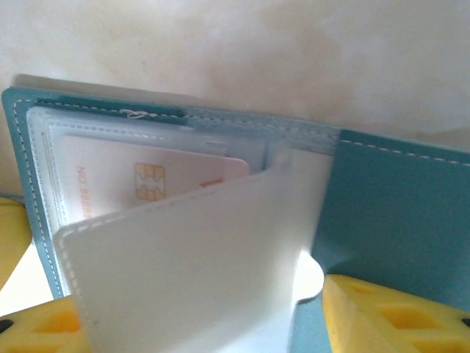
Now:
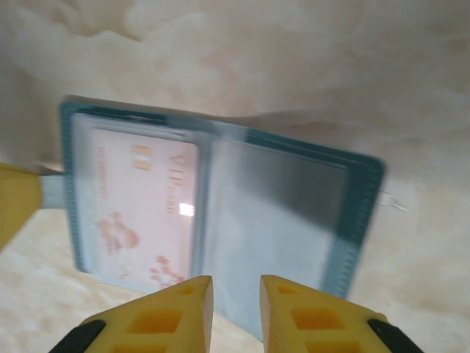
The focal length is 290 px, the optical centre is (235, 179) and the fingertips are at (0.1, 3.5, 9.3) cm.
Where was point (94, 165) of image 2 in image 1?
[71, 195]
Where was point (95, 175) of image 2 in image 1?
[74, 209]
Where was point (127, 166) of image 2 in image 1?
[125, 196]
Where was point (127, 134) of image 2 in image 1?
[123, 145]
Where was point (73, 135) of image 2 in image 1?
[34, 146]
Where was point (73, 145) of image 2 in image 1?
[34, 162]
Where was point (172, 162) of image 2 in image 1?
[203, 189]
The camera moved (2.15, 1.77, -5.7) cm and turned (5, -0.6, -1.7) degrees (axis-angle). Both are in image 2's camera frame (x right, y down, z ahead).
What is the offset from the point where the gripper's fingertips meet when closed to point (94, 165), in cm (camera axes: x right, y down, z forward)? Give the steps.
In image 1: (71, 195)
Lens distortion: small
Corrected for the turn = (71, 195) rotated by (-5, 0.6, 1.7) degrees = (73, 216)
Disparity in y = 216 - 165 = 51 px
Pixels from centre = 216 - 179 = 37 px
Depth = (focal length * move down - pixels from centre * move ahead) / disparity = (290 * 1.77 - 37 * (-5.7)) / 51 = (513.3 - (-210.9)) / 51 = 724.2 / 51 = 14.2 cm
Right of the camera = (x - centre x) * depth / focal length = (94 - 235) * 14.2 / 290 = -6.9 cm
Down from the camera = (y - centre y) * depth / focal length = (165 - 179) * 14.2 / 290 = -0.7 cm
From the fingertips = (right, down, depth) - fingertips = (-6.9, -0.7, 14.2) - (0.1, 3.5, 9.3) = (-7.0, -4.2, 4.9) cm
Between the fingers? no
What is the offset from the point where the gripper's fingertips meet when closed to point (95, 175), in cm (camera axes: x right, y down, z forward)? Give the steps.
In image 1: (74, 209)
Lens distortion: small
Corrected for the turn = (74, 209) rotated by (-5, 0.6, 1.7) degrees = (75, 230)
Disparity in y = 230 - 175 = 55 px
Pixels from centre = 230 - 179 = 51 px
Depth = (focal length * move down - pixels from centre * move ahead) / disparity = (290 * 1.77 - 51 * (-5.7)) / 55 = (513.3 - (-290.7)) / 55 = 804 / 55 = 14.6 cm
Right of the camera = (x - centre x) * depth / focal length = (95 - 235) * 14.6 / 290 = -7.0 cm
Down from the camera = (y - centre y) * depth / focal length = (175 - 179) * 14.6 / 290 = -0.2 cm
From the fingertips = (right, down, depth) - fingertips = (-7.0, -0.2, 14.6) - (0.1, 3.5, 9.3) = (-7.1, -3.7, 5.3) cm
Between the fingers? no
